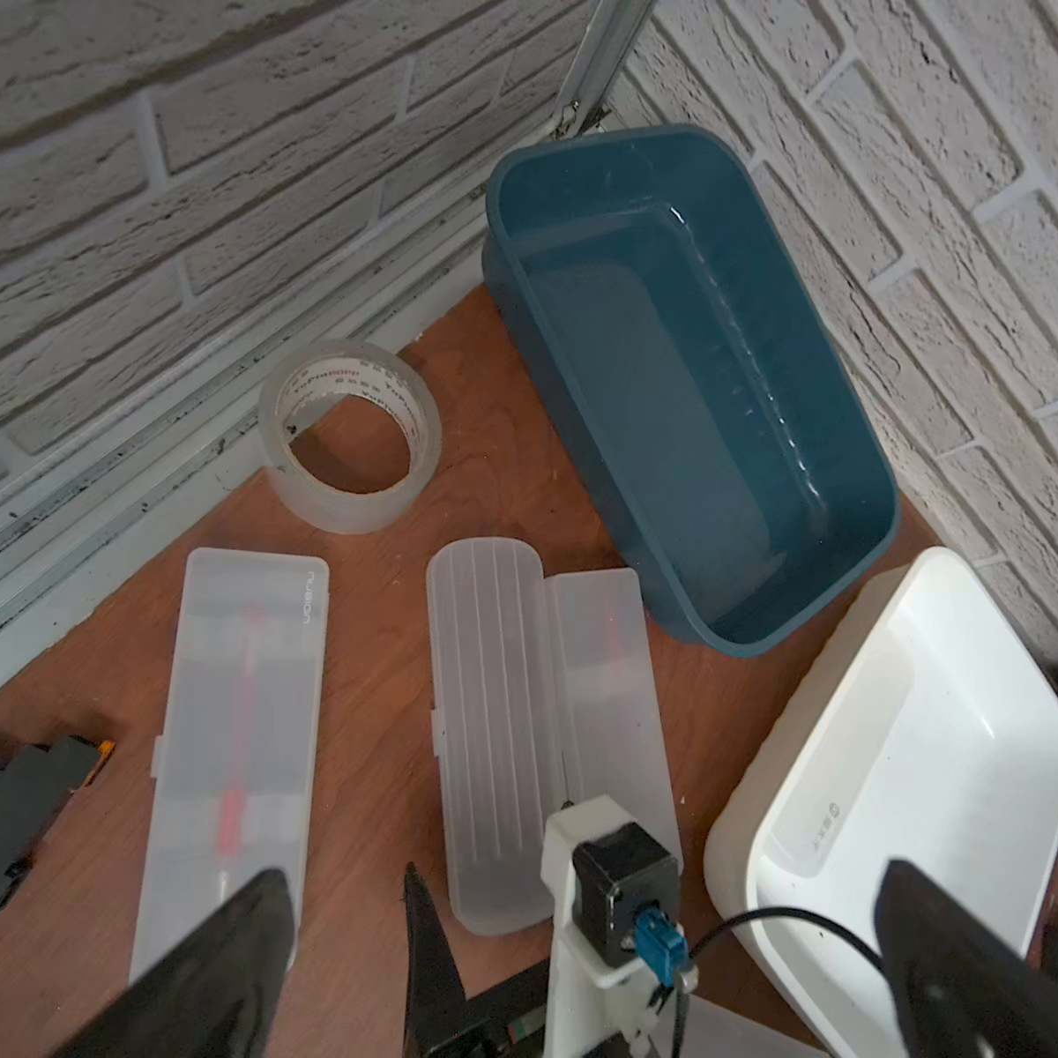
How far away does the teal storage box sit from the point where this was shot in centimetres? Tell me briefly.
The teal storage box appears at a camera distance of 50.0 cm.
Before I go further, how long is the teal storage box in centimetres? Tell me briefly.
The estimated length of the teal storage box is 35.6 cm.
